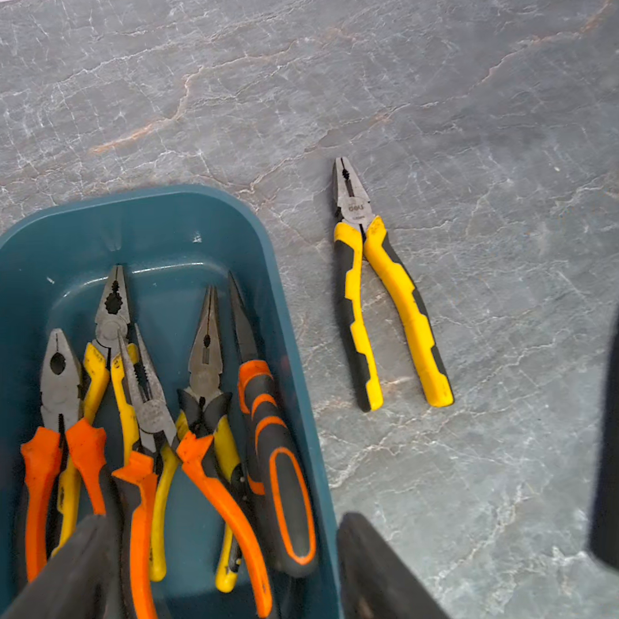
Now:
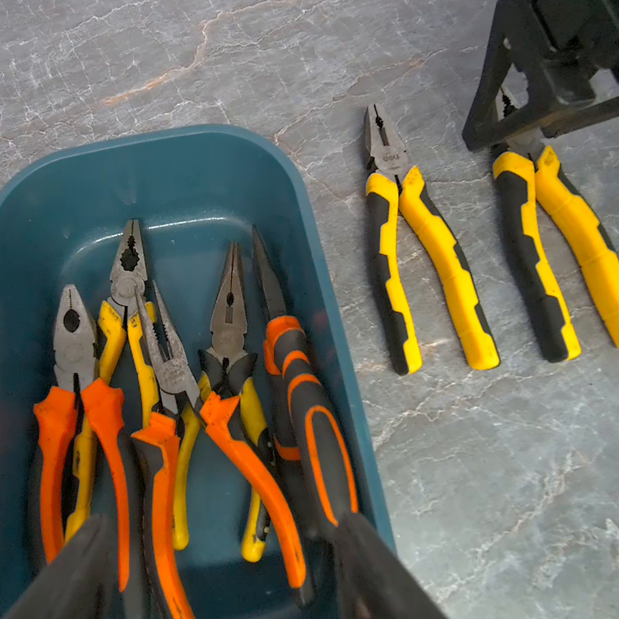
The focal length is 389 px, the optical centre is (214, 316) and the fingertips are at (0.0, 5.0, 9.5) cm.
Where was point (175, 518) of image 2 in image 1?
[152, 551]
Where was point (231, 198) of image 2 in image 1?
[209, 246]
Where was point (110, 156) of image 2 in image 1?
[95, 211]
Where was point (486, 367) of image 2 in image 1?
[442, 404]
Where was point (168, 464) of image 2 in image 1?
[146, 501]
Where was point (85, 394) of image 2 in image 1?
[69, 434]
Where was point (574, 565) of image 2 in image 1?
[524, 591]
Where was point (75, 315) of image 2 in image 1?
[61, 358]
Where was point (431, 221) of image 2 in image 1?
[392, 267]
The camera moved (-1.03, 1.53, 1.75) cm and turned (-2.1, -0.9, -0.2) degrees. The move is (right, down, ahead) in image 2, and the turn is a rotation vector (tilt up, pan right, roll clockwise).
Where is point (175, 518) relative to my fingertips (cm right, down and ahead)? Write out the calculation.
In image 1: (152, 551)
Lens distortion: small
With the camera's turn undone = (152, 551) rotated by (2.1, 0.9, 0.2) degrees = (159, 531)
Disparity in x = 159 - 175 = -16 px
Pixels from centre = 159 - 214 = -55 px
Depth = (focal length * move right - pixels from centre * move ahead) / disparity = (389 * (-1.03) - (-55) * 1.75) / (-16) = (-400.67 - (-96.25)) / (-16) = -304.42 / (-16) = 19.0 cm
Right of the camera ≈ -1.9 cm
Down from the camera ≈ 9.3 cm
From the fingertips = (right, down, depth) - fingertips = (-1.9, 9.3, 19.0) - (0.0, 5.0, 9.5) = (-1.9, 4.3, 9.5) cm
Between the fingers? no
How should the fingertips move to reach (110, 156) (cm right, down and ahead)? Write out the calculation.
In image 1: (95, 211)
Lens distortion: small
With the camera's turn undone = (95, 211) rotated by (2.1, 0.9, 0.2) degrees = (101, 196)
Disparity in y = 196 - 156 = 40 px
Pixels from centre = 196 - 316 = -120 px
Depth = (focal length * move down - pixels from centre * move ahead) / disparity = (389 * 1.53 - (-120) * 1.75) / 40 = (595.17 - (-210)) / 40 = 805.17 / 40 = 20.1 cm
Right of the camera ≈ -5.4 cm
Down from the camera ≈ -7.8 cm
From the fingertips = (right, down, depth) - fingertips = (-5.4, -7.8, 20.1) - (0.0, 5.0, 9.5) = (-5.4, -12.8, 10.6) cm
Between the fingers? no
